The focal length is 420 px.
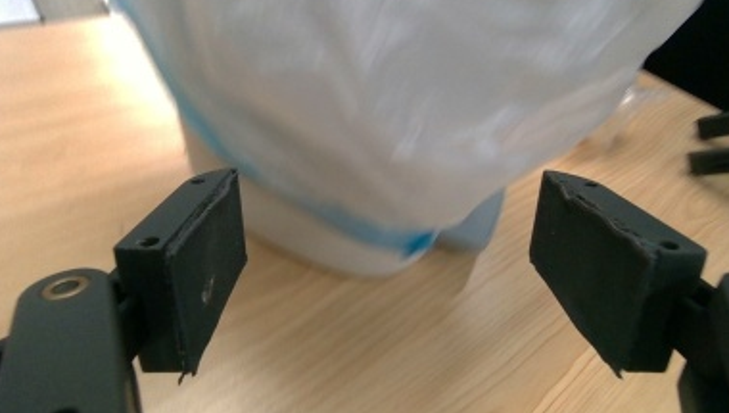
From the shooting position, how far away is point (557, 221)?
97 millimetres

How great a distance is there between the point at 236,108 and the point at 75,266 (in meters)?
0.153

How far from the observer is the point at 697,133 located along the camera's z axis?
0.439 metres

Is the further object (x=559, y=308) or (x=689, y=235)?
(x=689, y=235)

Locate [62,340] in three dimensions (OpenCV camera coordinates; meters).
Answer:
(-0.042, 0.019, 0.057)

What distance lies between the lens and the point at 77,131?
12.19 inches

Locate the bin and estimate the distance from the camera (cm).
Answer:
(378, 123), 13.9 cm

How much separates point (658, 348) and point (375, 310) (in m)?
0.182

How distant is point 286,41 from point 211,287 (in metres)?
0.081

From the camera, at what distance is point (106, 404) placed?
48 millimetres

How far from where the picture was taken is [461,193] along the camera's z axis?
16.7cm

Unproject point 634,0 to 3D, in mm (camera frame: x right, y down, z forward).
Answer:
(86, -66, 132)

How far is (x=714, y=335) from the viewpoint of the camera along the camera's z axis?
0.211 ft

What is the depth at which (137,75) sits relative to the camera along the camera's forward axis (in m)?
0.367

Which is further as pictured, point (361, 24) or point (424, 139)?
point (424, 139)

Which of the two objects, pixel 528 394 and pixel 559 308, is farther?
pixel 559 308

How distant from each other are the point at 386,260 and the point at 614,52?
151mm

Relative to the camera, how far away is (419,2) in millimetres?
121
